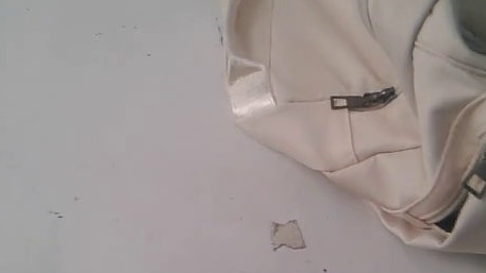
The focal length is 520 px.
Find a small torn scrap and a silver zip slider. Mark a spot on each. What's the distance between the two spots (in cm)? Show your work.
Small torn scrap: at (285, 235), depth ~ 32.5 cm
Silver zip slider: at (372, 100), depth ~ 33.7 cm
Difference in the image plane ~ 10.3 cm
Depth difference = 33.7 - 32.5 = 1.2 cm
Distance = sqrt(difference in the image plane**2 + depth difference**2) = sqrt(10.3**2 + 1.2**2) = 10.4 cm
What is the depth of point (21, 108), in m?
0.37
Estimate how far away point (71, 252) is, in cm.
29.9
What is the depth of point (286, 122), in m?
0.35
